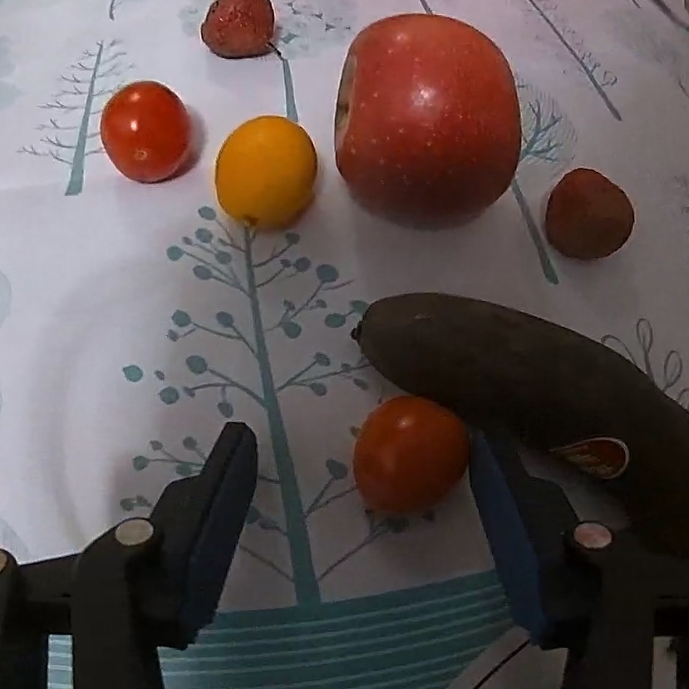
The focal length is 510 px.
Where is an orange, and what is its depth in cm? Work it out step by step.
Location: (268, 158)
Edges: (216, 161), (314, 182)
Size in the image = √((314 - 216)² + (182 - 161)²) = 100 px
Actual size ≈ 3.0 cm
Distance from the camera = focal length × actual size / size in the image = 510 × 3.0 / 100 = 15.3 cm
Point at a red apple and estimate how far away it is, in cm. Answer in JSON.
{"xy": [425, 98], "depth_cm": 12.5}
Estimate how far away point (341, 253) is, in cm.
16.3
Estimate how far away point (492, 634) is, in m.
0.12
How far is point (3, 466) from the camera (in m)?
0.11
